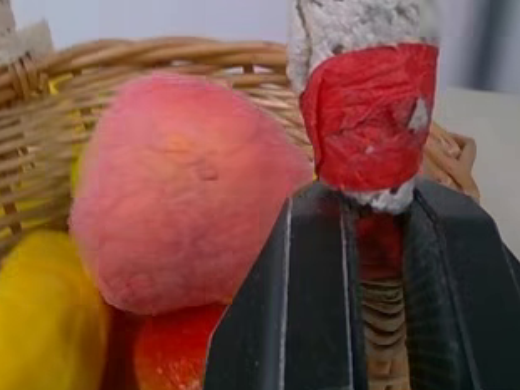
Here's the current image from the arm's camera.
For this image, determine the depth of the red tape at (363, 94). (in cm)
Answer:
8
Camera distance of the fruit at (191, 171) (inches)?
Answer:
7
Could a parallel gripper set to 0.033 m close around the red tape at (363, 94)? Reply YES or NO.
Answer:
YES
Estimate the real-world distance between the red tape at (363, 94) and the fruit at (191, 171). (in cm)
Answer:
10
